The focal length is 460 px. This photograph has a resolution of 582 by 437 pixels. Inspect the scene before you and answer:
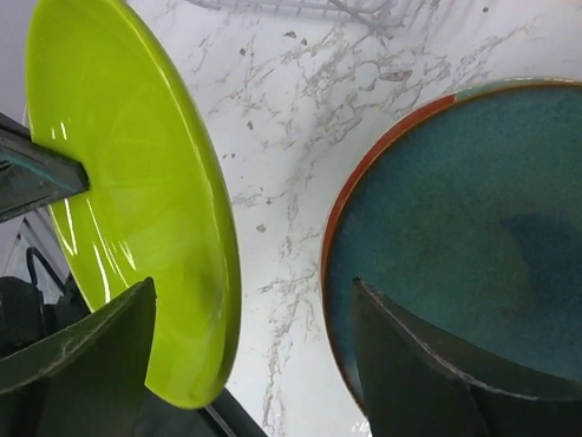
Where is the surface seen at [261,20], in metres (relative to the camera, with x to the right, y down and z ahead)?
(-0.030, -0.198, 0.465)

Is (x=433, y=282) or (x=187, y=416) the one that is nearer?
(x=433, y=282)

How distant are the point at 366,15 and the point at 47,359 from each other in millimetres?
376

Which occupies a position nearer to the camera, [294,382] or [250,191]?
[294,382]

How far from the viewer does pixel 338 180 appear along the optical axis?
375 mm

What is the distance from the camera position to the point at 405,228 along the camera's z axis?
29.6 centimetres

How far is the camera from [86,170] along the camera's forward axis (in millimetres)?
207

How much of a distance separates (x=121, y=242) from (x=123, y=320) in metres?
0.103

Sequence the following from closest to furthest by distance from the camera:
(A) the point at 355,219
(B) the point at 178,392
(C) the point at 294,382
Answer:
(B) the point at 178,392 → (A) the point at 355,219 → (C) the point at 294,382

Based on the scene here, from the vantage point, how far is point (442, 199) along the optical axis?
286mm

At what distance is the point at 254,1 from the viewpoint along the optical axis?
477mm

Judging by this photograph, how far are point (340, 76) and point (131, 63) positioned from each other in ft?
0.871

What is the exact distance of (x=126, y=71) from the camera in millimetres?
159

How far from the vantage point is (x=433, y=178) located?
288mm

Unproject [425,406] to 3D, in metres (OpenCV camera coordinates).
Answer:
(0.024, 0.034, 0.084)

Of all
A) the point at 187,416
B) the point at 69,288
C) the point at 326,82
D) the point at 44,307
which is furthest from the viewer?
the point at 69,288

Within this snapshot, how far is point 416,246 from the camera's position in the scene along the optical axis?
29.3 centimetres

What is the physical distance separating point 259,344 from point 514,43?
0.961 ft

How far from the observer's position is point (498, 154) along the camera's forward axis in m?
0.268

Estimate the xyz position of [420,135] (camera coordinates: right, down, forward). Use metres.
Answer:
(0.078, -0.050, 0.286)

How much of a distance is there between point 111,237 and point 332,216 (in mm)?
159

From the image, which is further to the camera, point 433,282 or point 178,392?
point 433,282

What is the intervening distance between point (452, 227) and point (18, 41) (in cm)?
63.9
